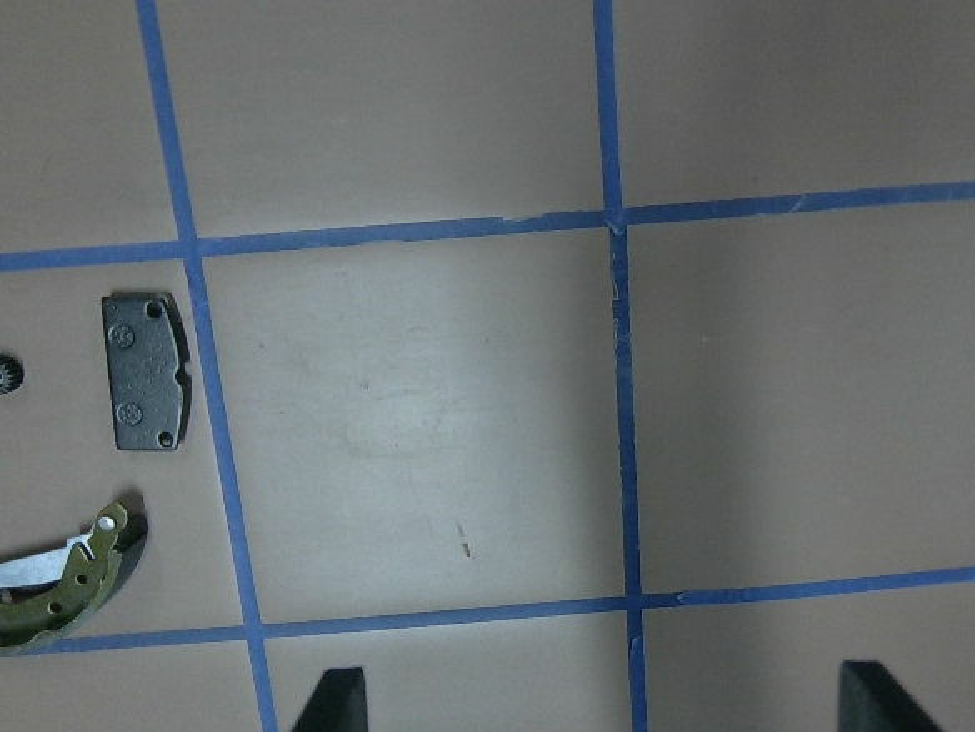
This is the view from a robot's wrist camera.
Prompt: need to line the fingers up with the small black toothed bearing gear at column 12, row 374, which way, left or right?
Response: Should be left.

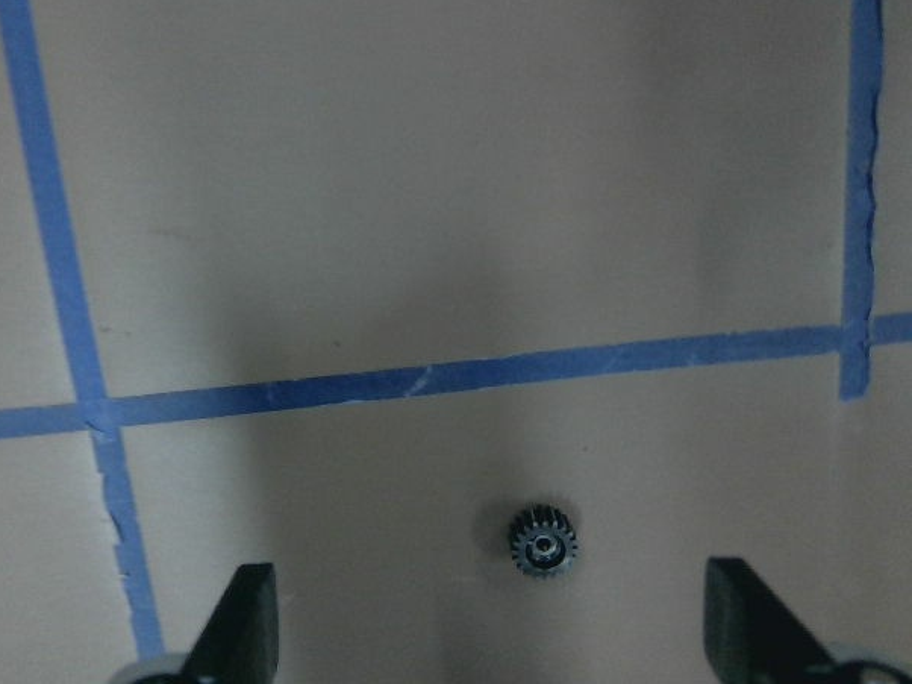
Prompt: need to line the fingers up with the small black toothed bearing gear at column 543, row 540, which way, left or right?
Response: Should be right.

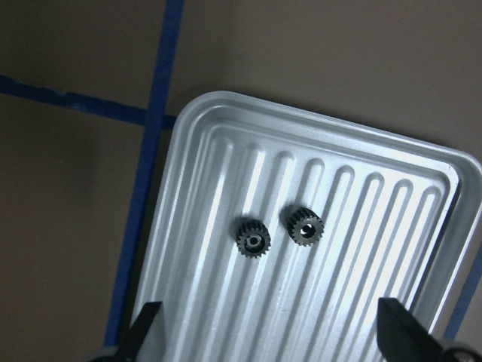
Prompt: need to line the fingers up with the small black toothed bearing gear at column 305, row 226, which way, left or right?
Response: Should be right.

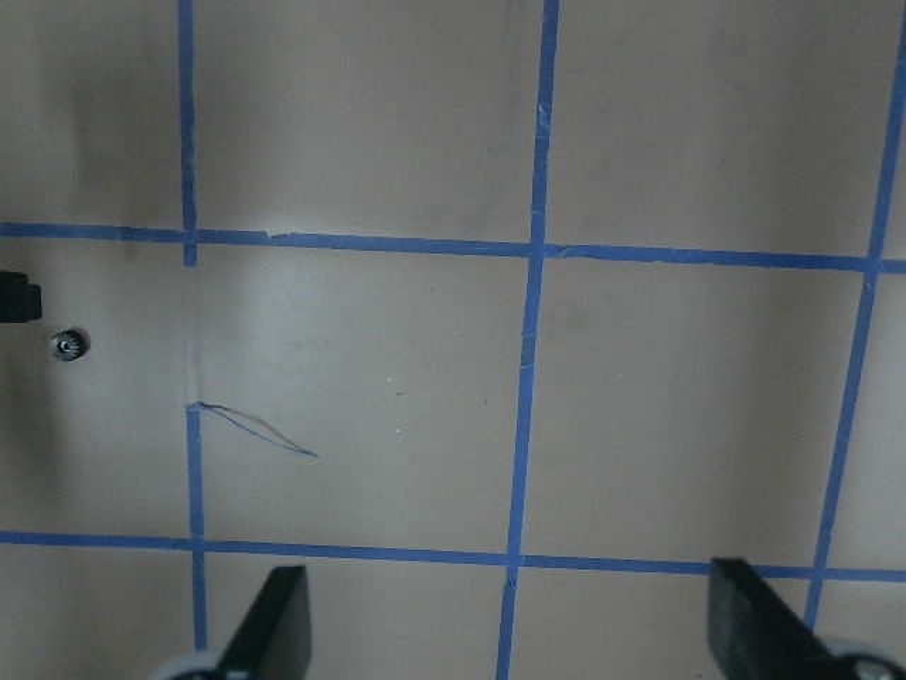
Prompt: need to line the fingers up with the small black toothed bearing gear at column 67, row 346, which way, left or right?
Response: Should be left.

